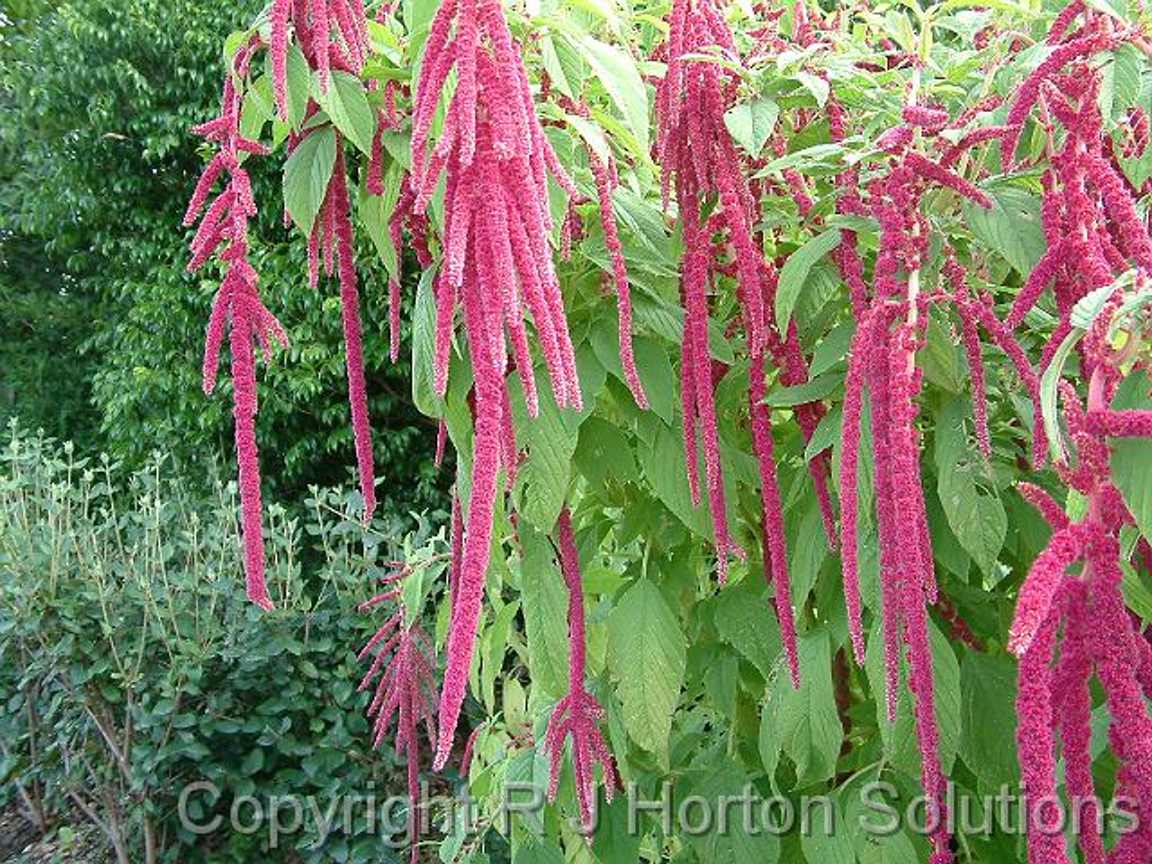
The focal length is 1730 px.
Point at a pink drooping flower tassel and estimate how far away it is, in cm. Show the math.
Location: (238, 305)
Edges: (238, 51), (254, 602)
Span in pixels = √((254 - 238)² + (602 - 51)²) = 551 px
Real span ≈ 44.0 cm
Depth = focal length × real span / span in pixels = 1730 × 44.0 / 551 = 138.1 cm
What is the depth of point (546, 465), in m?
1.654
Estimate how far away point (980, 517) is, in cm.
154.4
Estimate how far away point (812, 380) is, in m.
1.616
